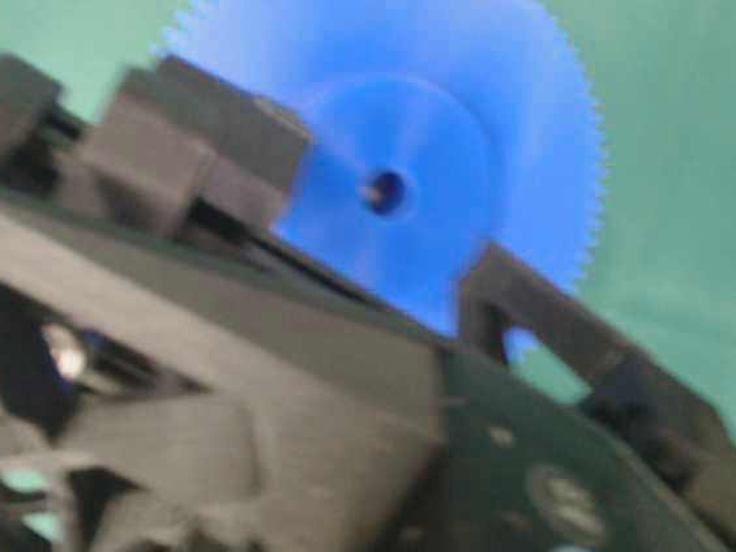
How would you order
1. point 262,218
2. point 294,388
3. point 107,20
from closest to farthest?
1. point 294,388
2. point 262,218
3. point 107,20

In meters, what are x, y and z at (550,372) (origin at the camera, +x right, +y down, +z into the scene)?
(0.064, 0.034, 0.295)

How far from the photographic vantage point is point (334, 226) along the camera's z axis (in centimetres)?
17.8

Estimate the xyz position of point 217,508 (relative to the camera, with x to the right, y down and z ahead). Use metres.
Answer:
(-0.016, 0.025, 0.091)

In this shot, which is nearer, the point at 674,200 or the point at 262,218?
the point at 262,218

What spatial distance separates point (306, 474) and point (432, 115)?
105mm

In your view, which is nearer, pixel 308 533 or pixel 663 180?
pixel 308 533

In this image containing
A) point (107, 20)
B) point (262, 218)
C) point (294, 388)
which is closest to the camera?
point (294, 388)

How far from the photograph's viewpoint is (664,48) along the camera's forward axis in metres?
0.286

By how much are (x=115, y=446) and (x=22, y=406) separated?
0.45 inches

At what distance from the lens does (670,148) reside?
291mm

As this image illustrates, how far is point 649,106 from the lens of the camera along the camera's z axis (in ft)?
0.944

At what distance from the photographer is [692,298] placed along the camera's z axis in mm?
300

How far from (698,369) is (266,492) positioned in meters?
0.251

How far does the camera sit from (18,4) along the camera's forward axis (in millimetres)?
255

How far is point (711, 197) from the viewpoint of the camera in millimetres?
296

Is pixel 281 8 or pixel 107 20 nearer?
pixel 281 8

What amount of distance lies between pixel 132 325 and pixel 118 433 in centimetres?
1.6

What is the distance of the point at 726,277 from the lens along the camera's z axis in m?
0.301

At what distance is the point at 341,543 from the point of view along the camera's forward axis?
8.8cm

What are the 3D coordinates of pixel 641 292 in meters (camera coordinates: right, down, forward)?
(0.096, 0.006, 0.297)

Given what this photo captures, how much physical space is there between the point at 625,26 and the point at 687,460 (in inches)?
7.68
